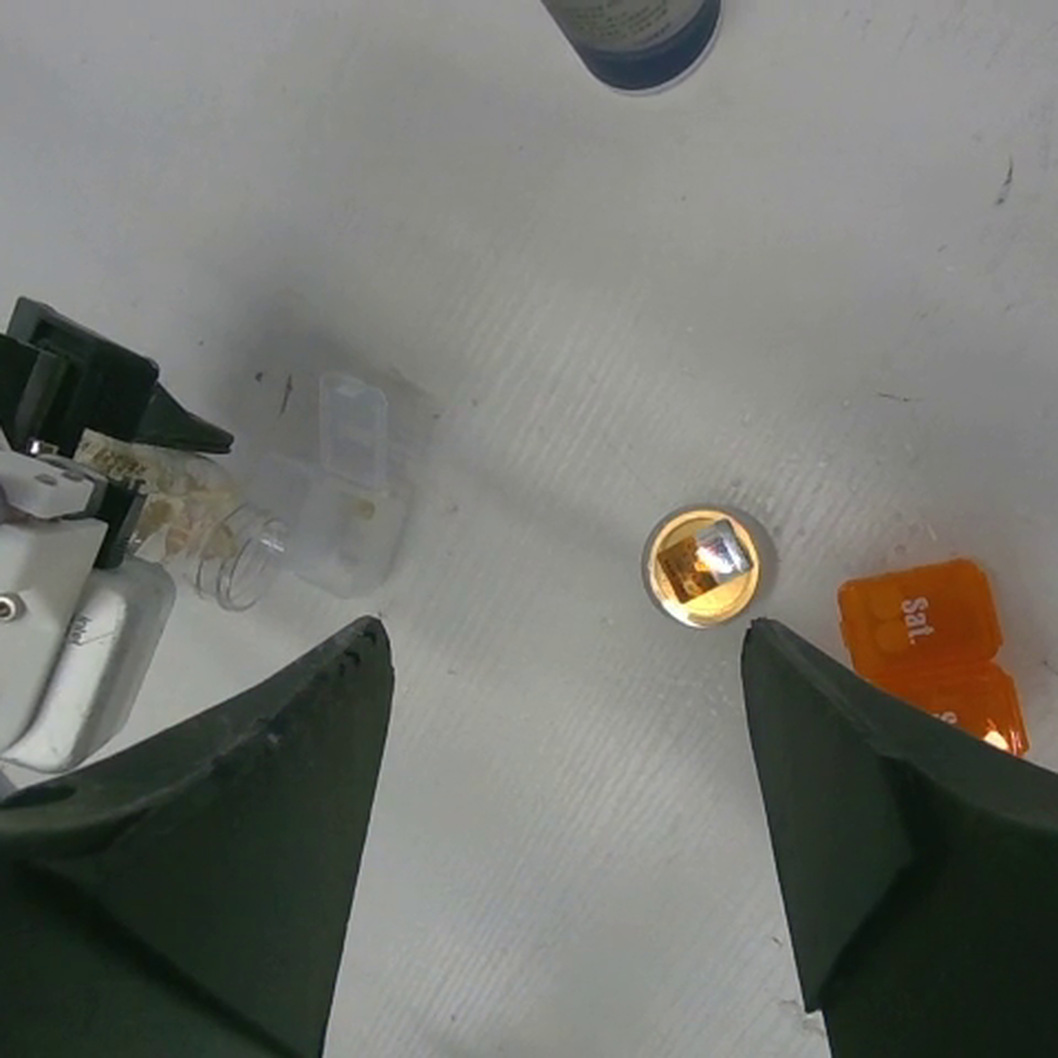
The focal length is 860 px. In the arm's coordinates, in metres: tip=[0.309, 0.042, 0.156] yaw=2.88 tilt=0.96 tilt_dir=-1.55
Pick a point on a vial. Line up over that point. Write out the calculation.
Vial: at (640, 45)
Where the gripper would land: (721, 601)
Gap right in the image ≈ -0.021 m
Gap up in the image ≈ 0.170 m
Image right, in the arm's axes = (cos(yaw), sin(yaw)) = (cos(2.88), sin(2.88)) = (-0.966, 0.259)
Image up, in the arm's axes = (-sin(yaw), cos(yaw)) = (-0.259, -0.966)
Move = gap right × image right + gap up × image up = -0.021 × (-0.966, 0.259) + 0.170 × (-0.259, -0.966) = (-0.024, -0.170) m
Target = tip + move = (0.309, 0.042) + (-0.024, -0.170) = (0.285, -0.128) m
Distance to move = √((-0.024)² + (-0.170)²) = 0.172 m
Lined up before the move (within 0.02 m)? 0.172 ≥ 0.02, so no
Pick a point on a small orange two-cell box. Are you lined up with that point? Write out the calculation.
Small orange two-cell box: at (922, 638)
Where the gripper would land: (721, 601)
Gap right in the image ≈ 0.058 m
Gap up in the image ≈ -0.008 m
Image right, in the arm's axes = (cos(yaw), sin(yaw)) = (cos(2.88), sin(2.88)) = (-0.966, 0.259)
Image up, in the arm's axes = (-sin(yaw), cos(yaw)) = (-0.259, -0.966)
Move = gap right × image right + gap up × image up = 0.058 × (-0.966, 0.259) + (-0.008) × (-0.259, -0.966) = (-0.054, 0.023) m
Target = tip + move = (0.309, 0.042) + (-0.054, 0.023) = (0.255, 0.065) m
Distance to move = √((-0.054)² + 0.023²) = 0.059 m
Lined up (within 0.02 m)? 0.059 ≥ 0.02, so no
